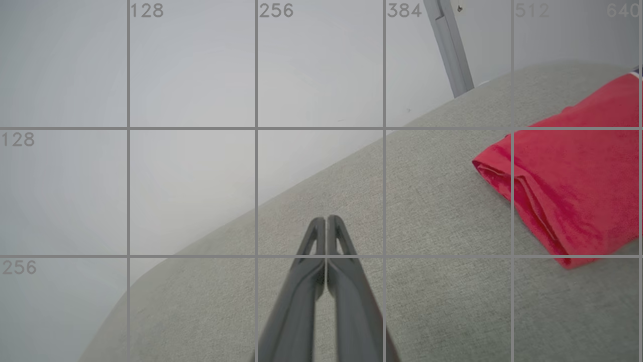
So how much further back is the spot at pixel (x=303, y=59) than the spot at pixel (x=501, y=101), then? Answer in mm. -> 167mm.
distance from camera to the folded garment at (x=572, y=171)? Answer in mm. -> Roughly 179mm from the viewpoint.
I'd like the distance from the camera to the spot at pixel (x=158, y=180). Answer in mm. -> It's 562mm away.
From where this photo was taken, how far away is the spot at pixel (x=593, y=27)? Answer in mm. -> Approximately 501mm.
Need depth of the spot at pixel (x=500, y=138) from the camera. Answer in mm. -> I'd estimate 276mm.
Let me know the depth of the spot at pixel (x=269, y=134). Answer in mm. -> Somewhere near 559mm.
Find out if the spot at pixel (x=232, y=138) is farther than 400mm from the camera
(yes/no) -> Yes.
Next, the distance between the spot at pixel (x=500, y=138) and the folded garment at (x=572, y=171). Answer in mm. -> Estimated: 106mm.
